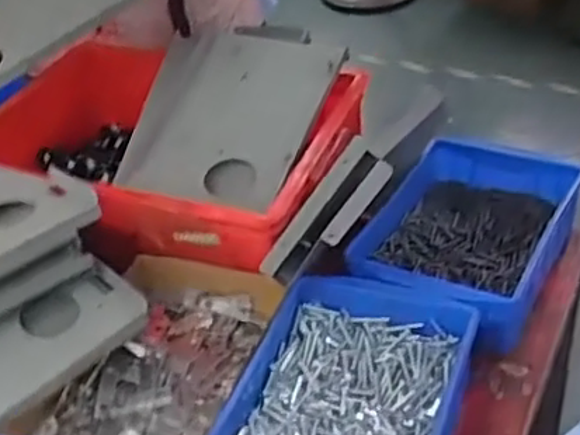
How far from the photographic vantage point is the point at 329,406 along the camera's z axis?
2.391 feet

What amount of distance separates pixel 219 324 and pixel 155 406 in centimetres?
11.4

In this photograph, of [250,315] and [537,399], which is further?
[250,315]

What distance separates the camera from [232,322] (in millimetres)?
844

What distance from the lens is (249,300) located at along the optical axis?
2.763 feet

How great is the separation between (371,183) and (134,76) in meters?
0.506

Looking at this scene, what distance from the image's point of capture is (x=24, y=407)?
72.5cm

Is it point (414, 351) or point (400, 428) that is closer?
point (400, 428)

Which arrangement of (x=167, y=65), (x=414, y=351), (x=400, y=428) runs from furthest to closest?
(x=167, y=65) > (x=414, y=351) > (x=400, y=428)

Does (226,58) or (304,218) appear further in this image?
(226,58)

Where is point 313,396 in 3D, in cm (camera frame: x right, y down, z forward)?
(2.1, 15.5, 73.8)

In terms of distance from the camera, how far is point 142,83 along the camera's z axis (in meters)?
1.120

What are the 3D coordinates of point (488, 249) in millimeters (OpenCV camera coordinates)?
(212, 34, 914)

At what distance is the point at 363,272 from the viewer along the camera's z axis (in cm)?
80.9

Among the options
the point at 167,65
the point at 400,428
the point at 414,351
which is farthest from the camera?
the point at 167,65

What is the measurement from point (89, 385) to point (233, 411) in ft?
0.495

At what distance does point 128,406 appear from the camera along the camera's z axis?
76.6 centimetres

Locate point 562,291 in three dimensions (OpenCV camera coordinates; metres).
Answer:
(0.277, 0.075, 0.869)

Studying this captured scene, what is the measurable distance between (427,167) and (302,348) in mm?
301

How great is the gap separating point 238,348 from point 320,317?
0.084 meters

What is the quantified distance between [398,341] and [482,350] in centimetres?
8.5

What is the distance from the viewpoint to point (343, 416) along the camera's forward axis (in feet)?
2.353

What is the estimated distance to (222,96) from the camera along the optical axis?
962 mm
